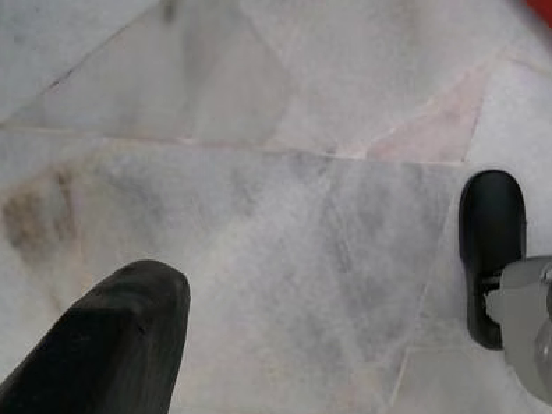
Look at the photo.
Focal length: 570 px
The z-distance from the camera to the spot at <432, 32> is 59.9 cm.
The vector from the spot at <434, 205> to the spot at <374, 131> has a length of 10.5 cm.
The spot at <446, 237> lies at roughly 60.4 cm from the camera.
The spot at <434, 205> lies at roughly 60.6 cm from the camera.
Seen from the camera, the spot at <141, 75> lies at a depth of 66.3 cm.
